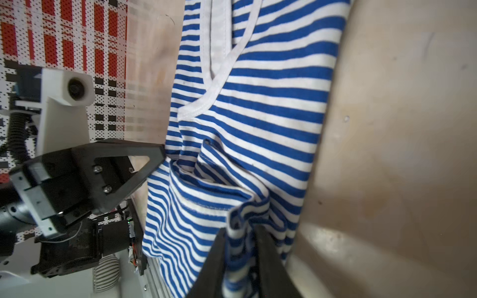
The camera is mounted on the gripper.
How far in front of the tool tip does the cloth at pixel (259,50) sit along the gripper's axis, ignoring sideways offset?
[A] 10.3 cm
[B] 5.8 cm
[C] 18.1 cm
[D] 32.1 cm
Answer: B
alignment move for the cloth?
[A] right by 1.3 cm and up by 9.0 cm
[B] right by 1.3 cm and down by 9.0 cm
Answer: A
